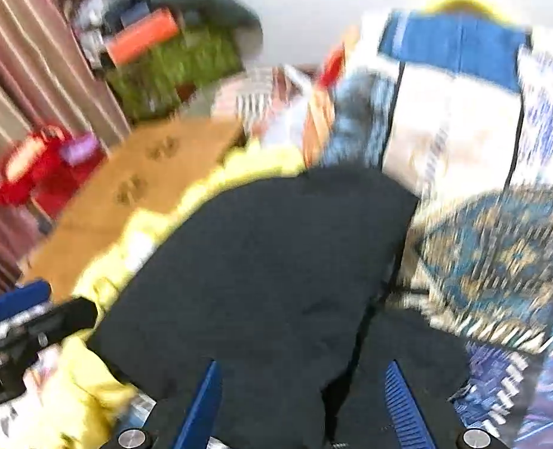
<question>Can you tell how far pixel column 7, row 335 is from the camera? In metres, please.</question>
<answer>About 0.129 metres.</answer>
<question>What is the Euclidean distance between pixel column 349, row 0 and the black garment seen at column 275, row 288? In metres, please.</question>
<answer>About 1.324 metres.</answer>
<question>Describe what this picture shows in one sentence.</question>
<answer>A gripper with blue-edged fingers is positioned over dark fabric lying on a cluttered pile of colourful cloths, including yellow and patterned pieces.</answer>
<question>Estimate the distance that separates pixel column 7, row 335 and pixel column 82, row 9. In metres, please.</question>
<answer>About 1.927 metres.</answer>
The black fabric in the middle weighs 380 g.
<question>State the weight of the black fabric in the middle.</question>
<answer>The black fabric in the middle weighs 380 g.</answer>
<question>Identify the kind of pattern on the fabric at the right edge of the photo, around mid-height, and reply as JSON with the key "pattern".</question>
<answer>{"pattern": "mottled"}</answer>
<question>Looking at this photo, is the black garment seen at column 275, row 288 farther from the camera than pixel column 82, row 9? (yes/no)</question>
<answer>No.</answer>
